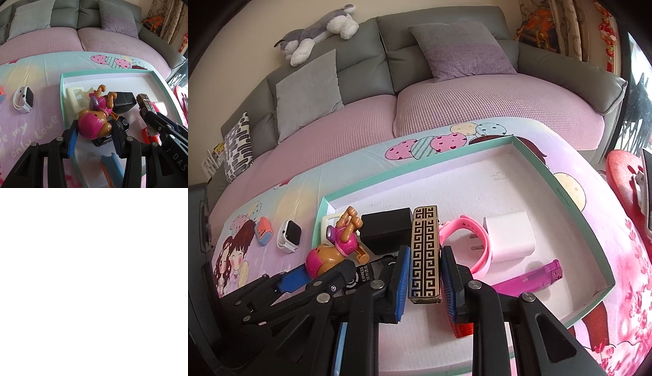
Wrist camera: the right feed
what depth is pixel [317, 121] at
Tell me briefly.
62.1 cm or so.

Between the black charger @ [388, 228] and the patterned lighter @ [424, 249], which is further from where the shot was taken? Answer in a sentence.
The more distant is the black charger.

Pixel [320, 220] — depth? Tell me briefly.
Looks like 20.9 cm.

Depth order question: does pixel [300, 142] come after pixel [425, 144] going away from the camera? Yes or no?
yes

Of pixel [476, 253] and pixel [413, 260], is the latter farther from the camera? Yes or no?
no

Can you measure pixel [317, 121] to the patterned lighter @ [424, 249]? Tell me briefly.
roughly 79.2 cm

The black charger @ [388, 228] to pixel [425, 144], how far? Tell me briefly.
Estimated: 19.5 cm.

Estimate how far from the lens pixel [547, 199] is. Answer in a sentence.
The camera is 17.5 cm from pixel [547, 199].

